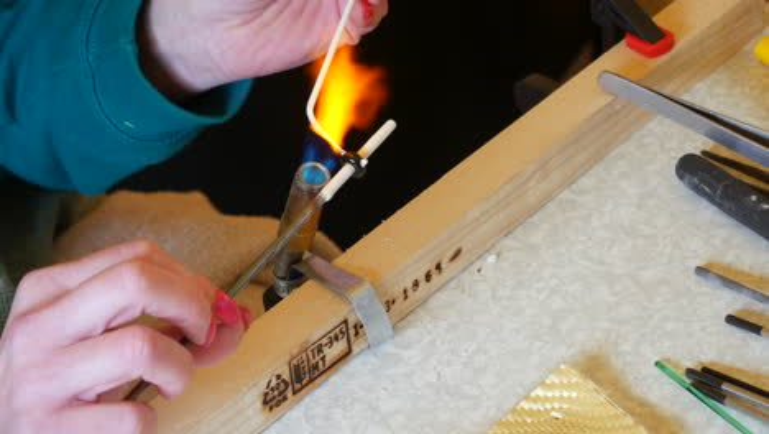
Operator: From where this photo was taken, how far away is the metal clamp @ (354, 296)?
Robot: Roughly 77.8 cm.
